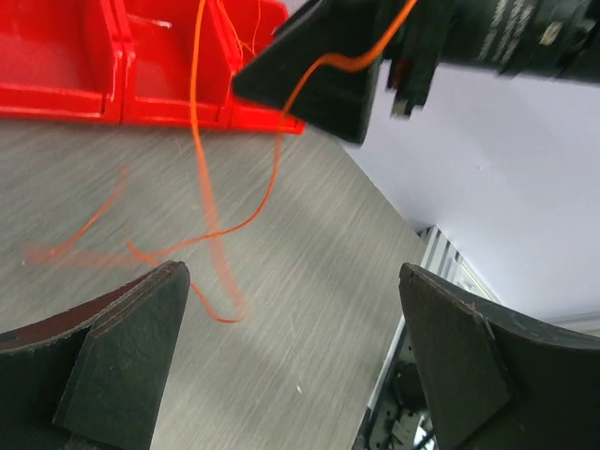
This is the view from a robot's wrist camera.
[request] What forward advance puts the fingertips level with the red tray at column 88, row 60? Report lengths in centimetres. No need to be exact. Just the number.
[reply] 30
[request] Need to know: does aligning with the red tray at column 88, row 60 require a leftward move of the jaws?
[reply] yes
